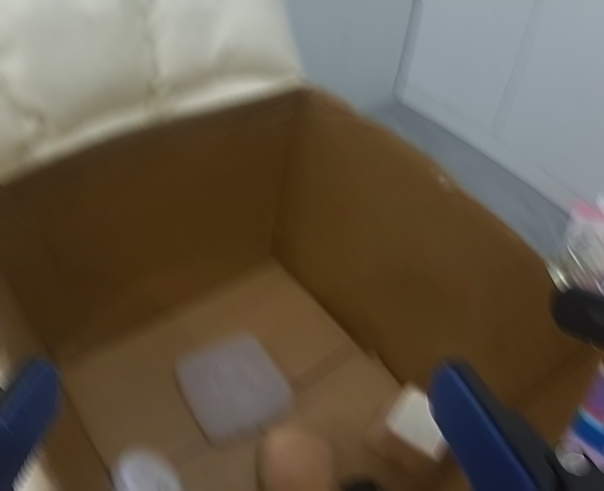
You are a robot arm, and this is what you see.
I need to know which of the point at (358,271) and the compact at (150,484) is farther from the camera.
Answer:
point at (358,271)
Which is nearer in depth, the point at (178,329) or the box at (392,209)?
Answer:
box at (392,209)
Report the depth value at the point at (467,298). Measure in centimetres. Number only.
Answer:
31.3
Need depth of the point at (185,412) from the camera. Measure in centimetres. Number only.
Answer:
36.2
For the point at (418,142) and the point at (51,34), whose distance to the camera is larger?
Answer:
point at (418,142)
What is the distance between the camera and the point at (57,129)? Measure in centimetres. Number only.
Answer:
38.4
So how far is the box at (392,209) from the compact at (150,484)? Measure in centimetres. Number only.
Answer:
27.1
